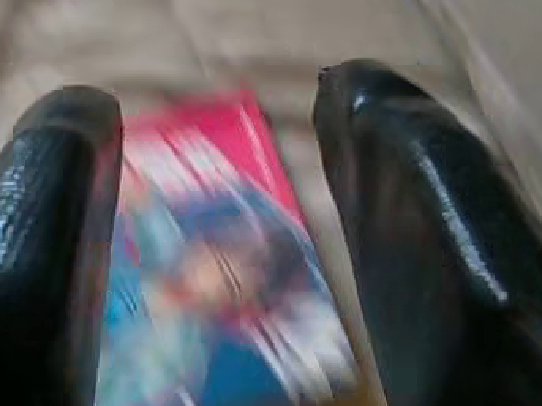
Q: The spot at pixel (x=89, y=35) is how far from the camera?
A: around 13.5 inches
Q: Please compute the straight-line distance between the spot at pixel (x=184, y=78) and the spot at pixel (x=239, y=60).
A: around 1.2 inches
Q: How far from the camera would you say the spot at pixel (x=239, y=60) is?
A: around 12.9 inches
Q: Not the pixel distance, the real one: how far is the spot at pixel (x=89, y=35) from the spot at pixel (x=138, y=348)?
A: around 7.4 inches
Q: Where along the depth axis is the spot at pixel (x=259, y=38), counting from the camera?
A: around 13.3 inches
